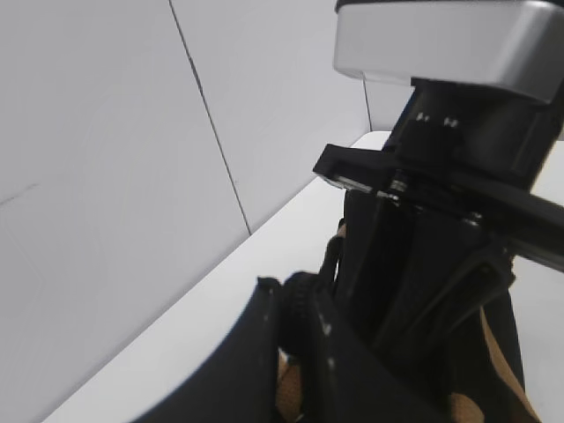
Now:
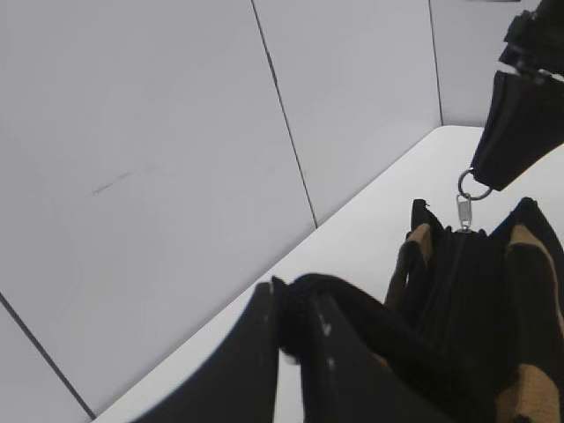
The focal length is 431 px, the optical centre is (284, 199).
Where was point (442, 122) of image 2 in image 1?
[371, 127]
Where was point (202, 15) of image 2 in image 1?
[116, 17]
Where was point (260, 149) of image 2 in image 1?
[186, 156]
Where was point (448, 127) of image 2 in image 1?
[376, 132]
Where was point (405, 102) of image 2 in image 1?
[334, 109]
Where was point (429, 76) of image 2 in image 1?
[356, 83]
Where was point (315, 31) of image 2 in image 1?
[240, 37]
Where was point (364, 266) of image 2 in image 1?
[296, 270]
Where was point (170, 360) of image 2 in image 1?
[93, 383]
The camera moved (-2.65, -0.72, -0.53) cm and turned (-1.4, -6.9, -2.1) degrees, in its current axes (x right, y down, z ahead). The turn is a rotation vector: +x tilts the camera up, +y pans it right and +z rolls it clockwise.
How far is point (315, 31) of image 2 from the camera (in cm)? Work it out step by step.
Match in image 1: (240, 37)
Lens distortion: small
Without the rotation = (240, 37) rotated by (1.4, 6.9, 2.1) degrees = (298, 25)
Shift in x = 298 - 315 = -17 px
Pixels from centre = 298 - 284 = 14 px
Depth = (focal length * move right - pixels from centre * move ahead) / shift = (431 * (-2.65) - 14 * (-0.53)) / (-17) = (-1142.15 - (-7.42)) / (-17) = -1134.73 / (-17) = 66.7 cm
